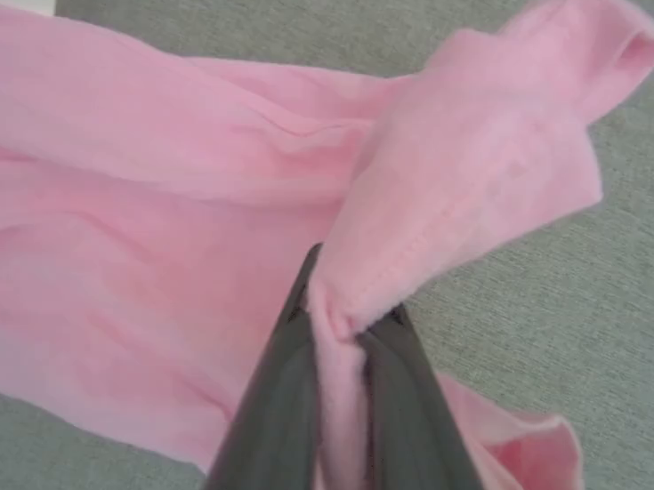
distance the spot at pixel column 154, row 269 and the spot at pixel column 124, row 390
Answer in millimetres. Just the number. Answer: 45
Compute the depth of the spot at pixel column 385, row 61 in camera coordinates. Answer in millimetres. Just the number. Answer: 167
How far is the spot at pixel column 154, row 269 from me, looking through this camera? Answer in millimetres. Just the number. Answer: 163
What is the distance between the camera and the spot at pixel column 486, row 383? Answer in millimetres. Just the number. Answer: 167
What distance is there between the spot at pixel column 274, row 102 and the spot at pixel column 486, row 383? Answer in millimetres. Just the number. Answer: 130
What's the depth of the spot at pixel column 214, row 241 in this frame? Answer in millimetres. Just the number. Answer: 162
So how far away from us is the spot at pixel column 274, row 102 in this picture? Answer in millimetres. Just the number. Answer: 157
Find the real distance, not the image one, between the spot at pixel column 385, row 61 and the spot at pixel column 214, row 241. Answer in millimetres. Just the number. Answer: 95
